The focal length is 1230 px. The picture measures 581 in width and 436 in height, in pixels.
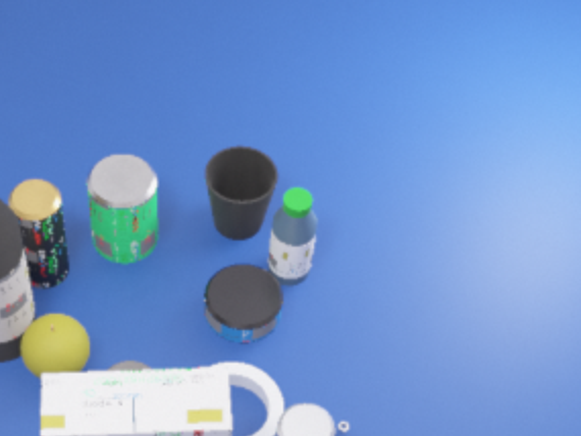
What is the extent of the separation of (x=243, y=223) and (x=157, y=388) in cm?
37.2

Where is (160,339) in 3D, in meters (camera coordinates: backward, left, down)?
(-1.308, 0.141, 0.130)

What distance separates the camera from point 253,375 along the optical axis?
1262mm

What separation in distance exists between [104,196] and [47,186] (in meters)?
0.062

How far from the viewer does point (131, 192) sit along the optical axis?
128.5cm

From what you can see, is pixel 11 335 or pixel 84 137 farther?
pixel 84 137

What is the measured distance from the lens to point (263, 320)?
1292 millimetres

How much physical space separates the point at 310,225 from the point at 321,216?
132mm

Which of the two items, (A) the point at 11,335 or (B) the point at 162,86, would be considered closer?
(A) the point at 11,335

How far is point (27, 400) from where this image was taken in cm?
125.1

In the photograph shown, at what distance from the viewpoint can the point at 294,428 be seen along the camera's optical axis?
43.59 inches

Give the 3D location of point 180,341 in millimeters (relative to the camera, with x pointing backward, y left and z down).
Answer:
(-1308, 119, 132)

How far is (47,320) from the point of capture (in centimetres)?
123.7

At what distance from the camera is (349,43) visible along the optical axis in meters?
1.595

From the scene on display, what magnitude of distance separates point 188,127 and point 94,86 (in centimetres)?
13.3

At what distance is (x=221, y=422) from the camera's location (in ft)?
3.291
